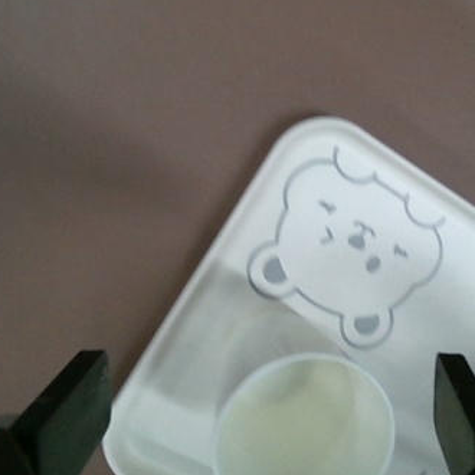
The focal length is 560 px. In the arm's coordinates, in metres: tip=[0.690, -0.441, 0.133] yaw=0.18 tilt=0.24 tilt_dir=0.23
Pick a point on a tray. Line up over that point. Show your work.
Tray: at (341, 235)
Spot straight below the gripper: (227, 273)
Offset right in the picture ~ 0.063 m
Offset up in the picture ~ 0.016 m
Picture right, in the arm's axes = (cos(yaw), sin(yaw)) = (cos(0.18), sin(0.18)) = (0.984, 0.179)
Picture up, in the arm's axes = (-sin(yaw), cos(yaw)) = (-0.179, 0.984)
Move = offset right * picture right + offset up * picture up = 0.063 * (0.984, 0.179) + 0.016 * (-0.179, 0.984) = (0.059, 0.027) m
Target = tip + move = (0.690, -0.441) + (0.059, 0.027) = (0.749, -0.414) m
Length of the move = sqrt(0.059**2 + 0.027**2) = 0.065 m
Lined up to begin with (within 0.02 m)? 0.065 >= 0.02, so no
